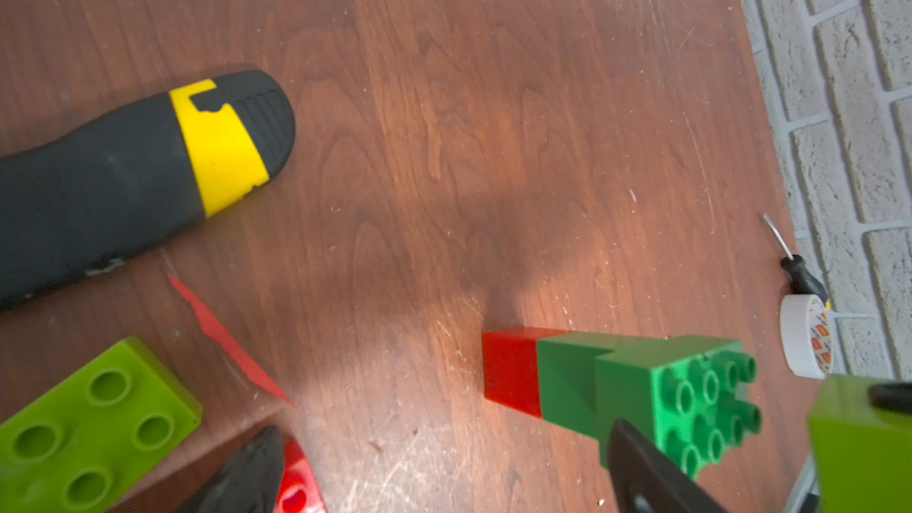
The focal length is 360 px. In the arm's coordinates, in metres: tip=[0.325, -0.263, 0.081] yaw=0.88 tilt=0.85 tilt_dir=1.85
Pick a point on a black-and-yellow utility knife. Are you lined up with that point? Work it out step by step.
Black-and-yellow utility knife: pixel (59, 209)
Spot straight below the gripper: (364, 388)
Offset right in the picture ~ -0.096 m
Offset up in the picture ~ 0.056 m
Picture right, in the arm's axes = (cos(yaw), sin(yaw)) = (cos(0.88), sin(0.88)) = (0.637, 0.771)
Picture up, in the arm's axes = (-sin(yaw), cos(yaw)) = (-0.771, 0.637)
Move = offset right * picture right + offset up * picture up = -0.096 * (0.637, 0.771) + 0.056 * (-0.771, 0.637) = (-0.104, -0.038) m
New position = tip + move = (0.325, -0.263) + (-0.104, -0.038) = (0.221, -0.301) m
Length of the move = sqrt((-0.104)**2 + (-0.038)**2) = 0.111 m
Lined up (within 0.02 m)? 0.111 >= 0.02, so no
